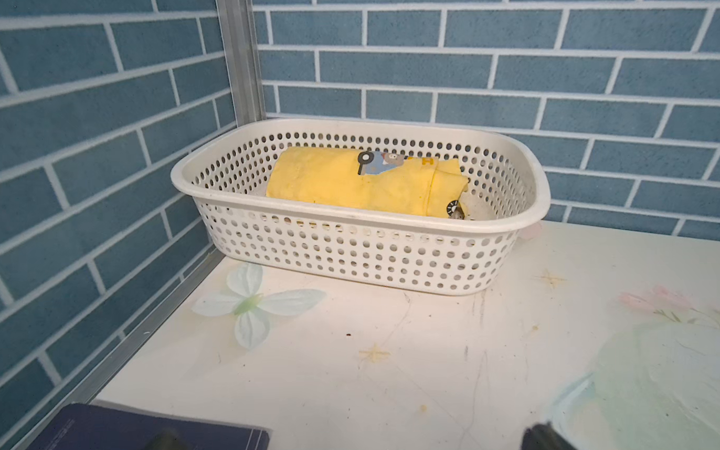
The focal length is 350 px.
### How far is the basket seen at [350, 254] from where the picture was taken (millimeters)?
318 mm

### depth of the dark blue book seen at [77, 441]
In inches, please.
8.4 in

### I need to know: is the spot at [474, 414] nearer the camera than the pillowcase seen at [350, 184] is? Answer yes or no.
Yes

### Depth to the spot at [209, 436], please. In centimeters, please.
21.6 cm

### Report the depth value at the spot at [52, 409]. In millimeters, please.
288 mm

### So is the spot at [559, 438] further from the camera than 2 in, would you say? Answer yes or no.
Yes

